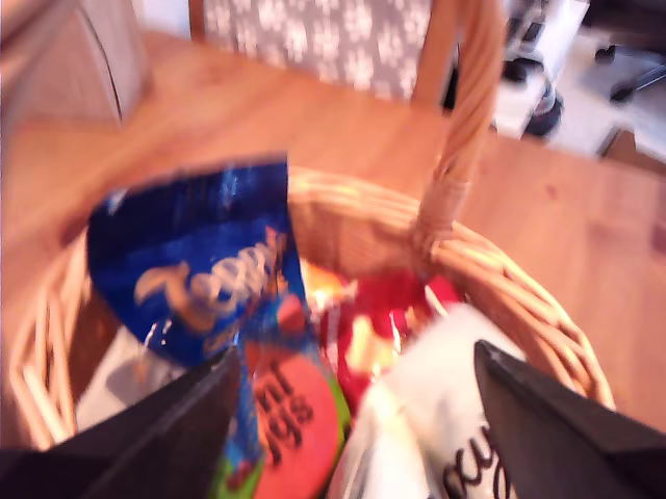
Between point (610, 245) and the red bag at pixel (375, 321), which is at greater depth?
A) point (610, 245)
B) the red bag at pixel (375, 321)
A
Which sits closer to the camera, point (547, 17) or point (309, 47), in this frame?
A) point (547, 17)
B) point (309, 47)
B
Any idea how far point (80, 475) is from the red bag at pixel (375, 321)?
A) 30.2 cm
B) 8.0 cm
C) 15.6 cm
D) 58.7 cm
C
Along the viewing direction, how far away is point (14, 152)?
A) 21.3 cm
B) 10.8 cm
C) 42.0 cm
D) 82.7 cm
C
What's the range from the camera to point (348, 116)?
A) 47.7 cm
B) 14.4 cm
C) 26.2 cm
A
How far away does point (80, 475) sit from the point where this was shot?
A) 3.2 cm
B) 6.7 cm
B
